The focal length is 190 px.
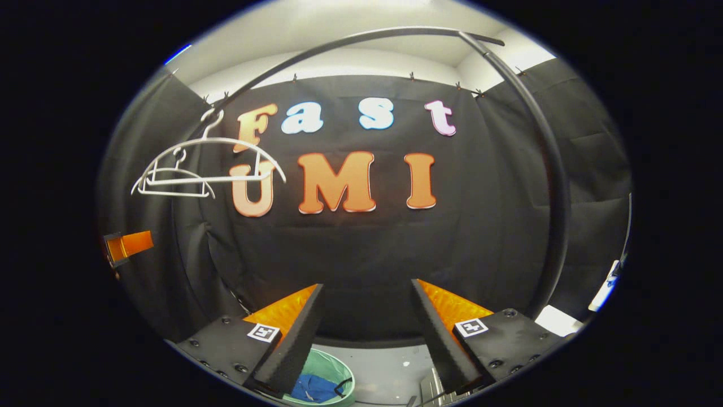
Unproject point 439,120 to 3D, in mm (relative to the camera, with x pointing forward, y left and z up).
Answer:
(886, -448, 579)

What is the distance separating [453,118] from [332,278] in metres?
1.265

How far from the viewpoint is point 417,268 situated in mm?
876

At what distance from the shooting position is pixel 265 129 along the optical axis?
32.93 inches

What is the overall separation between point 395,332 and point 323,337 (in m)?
0.470

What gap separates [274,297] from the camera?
2.851 feet

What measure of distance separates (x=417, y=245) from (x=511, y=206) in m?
0.624

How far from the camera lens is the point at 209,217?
811mm

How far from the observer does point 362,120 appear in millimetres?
865

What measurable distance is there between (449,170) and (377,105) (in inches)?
22.76

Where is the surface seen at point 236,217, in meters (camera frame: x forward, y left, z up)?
(0.834, 0.716, -0.067)

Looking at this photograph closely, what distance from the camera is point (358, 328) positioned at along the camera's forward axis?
2.847ft

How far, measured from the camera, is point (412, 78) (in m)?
0.903

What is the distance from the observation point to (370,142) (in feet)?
2.813

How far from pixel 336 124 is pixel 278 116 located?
1.201 ft

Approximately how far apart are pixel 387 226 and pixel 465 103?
42.51 inches

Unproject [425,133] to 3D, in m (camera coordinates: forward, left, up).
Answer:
(0.885, -0.343, 0.463)

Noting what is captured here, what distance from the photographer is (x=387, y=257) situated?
34.08 inches
